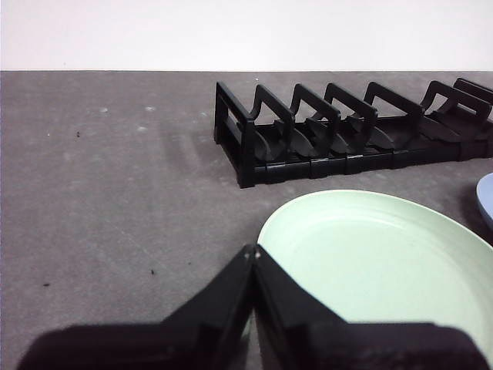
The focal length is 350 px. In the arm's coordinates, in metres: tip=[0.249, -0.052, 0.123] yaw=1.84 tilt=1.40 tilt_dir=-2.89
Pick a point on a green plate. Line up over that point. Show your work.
Green plate: pixel (377, 266)
Where the gripper would land: below the picture
Error right in the picture ≈ 0.116 m
Error up in the picture ≈ 0.119 m
Picture right, in the arm's axes = (cos(yaw), sin(yaw)) = (cos(1.84), sin(1.84)) = (-0.266, 0.964)
Picture up, in the arm's axes = (-sin(yaw), cos(yaw)) = (-0.964, -0.266)
Move = error right × picture right + error up × picture up = 0.116 × (-0.266, 0.964) + 0.119 × (-0.964, -0.266) = (-0.146, 0.080) m
Goal = tip + move = (0.249, -0.052) + (-0.146, 0.080) = (0.103, 0.028) m
Distance to move = √((-0.146)² + 0.080²) = 0.166 m
Lined up before moving (within 0.02 m)? 0.166 ≥ 0.02, so no
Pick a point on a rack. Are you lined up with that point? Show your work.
Rack: pixel (354, 127)
Where the gripper would land: below the picture
Error right in the picture ≈ 0.135 m
Error up in the picture ≈ 0.321 m
Picture right, in the arm's axes = (cos(yaw), sin(yaw)) = (cos(1.84), sin(1.84)) = (-0.266, 0.964)
Picture up, in the arm's axes = (-sin(yaw), cos(yaw)) = (-0.964, -0.266)
Move = error right × picture right + error up × picture up = 0.135 × (-0.266, 0.964) + 0.321 × (-0.964, -0.266) = (-0.345, 0.045) m
Goal = tip + move = (0.249, -0.052) + (-0.345, 0.045) = (-0.096, -0.007) m
Distance to move = √((-0.345)² + 0.045²) = 0.348 m
Lined up (within 0.02 m)? 0.348 ≥ 0.02, so no
